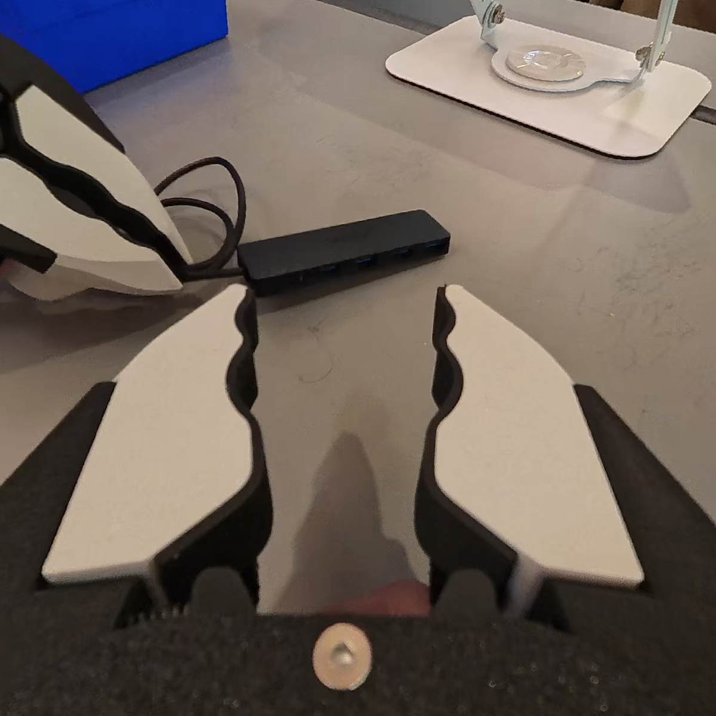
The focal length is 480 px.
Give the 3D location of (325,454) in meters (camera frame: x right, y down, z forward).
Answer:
(-0.013, 0.037, 0.191)

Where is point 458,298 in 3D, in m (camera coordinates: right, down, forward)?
(0.024, -0.015, 0.116)

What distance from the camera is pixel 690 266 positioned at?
25.6cm

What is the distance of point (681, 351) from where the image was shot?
0.732 ft

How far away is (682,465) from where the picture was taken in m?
0.19

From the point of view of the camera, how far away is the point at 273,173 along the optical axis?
0.30 metres

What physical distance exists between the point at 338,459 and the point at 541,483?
0.402 feet

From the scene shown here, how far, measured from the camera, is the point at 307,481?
0.18 m

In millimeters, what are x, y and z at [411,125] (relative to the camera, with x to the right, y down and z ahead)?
(38, -170, 339)

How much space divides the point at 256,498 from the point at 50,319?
0.21 metres

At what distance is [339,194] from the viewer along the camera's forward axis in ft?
0.95

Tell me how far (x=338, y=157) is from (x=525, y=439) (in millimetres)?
278

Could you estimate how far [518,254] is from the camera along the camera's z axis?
25.9 centimetres

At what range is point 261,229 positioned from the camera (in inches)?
10.61

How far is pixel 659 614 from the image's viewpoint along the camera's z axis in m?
0.06
